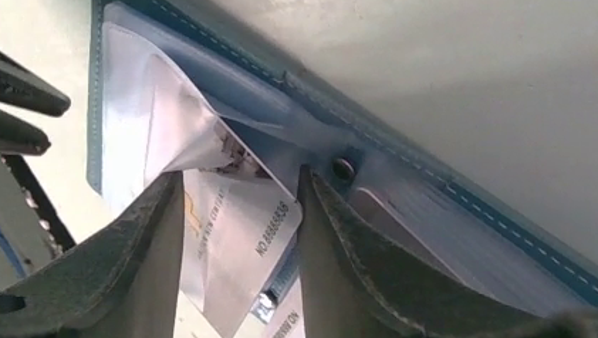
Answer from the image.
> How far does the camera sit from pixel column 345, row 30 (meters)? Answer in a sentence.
Looking through the camera, pixel column 345, row 30 is about 0.126 m away.
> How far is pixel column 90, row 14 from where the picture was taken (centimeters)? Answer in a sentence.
In this image, the depth of pixel column 90, row 14 is roughly 16.8 cm.
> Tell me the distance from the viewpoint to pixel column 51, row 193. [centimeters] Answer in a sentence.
Along the camera's viewing axis, pixel column 51, row 193 is 25.9 cm out.
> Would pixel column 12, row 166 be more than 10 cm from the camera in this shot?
Yes.
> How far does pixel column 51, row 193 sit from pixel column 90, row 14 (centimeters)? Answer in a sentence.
The 3D distance between pixel column 90, row 14 and pixel column 51, row 193 comes to 11.6 cm.
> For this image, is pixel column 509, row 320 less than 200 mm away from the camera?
Yes.
